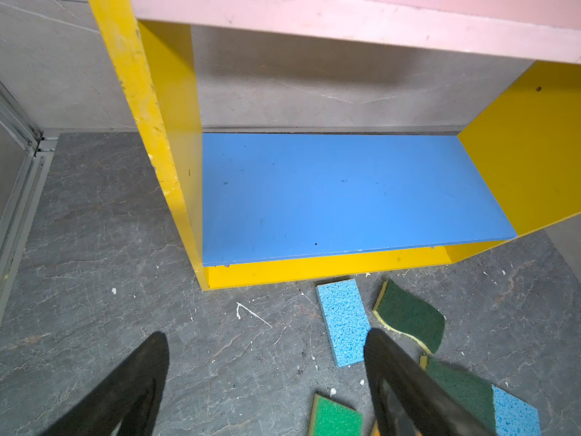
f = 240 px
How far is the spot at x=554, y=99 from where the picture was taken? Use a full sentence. The spot at x=554, y=99 appears at a camera distance of 14.6 in.
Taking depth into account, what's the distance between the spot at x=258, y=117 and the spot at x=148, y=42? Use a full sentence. The straight-line distance between the spot at x=258, y=117 and the spot at x=148, y=42 is 21.2 in.
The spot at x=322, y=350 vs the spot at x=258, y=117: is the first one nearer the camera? Yes
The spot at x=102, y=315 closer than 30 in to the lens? Yes
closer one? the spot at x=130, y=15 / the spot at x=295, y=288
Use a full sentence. Of the spot at x=130, y=15 and the spot at x=295, y=288, the one in front from the camera's view is the spot at x=130, y=15.
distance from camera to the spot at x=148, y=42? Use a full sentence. The spot at x=148, y=42 sits 3.2 in from the camera.
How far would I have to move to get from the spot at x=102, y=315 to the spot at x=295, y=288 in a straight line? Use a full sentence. The distance separating the spot at x=102, y=315 and the spot at x=295, y=288 is roughly 12.4 in.
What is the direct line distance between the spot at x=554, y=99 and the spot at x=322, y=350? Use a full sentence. The vector from the spot at x=554, y=99 to the spot at x=322, y=350 has a length of 19.0 in.
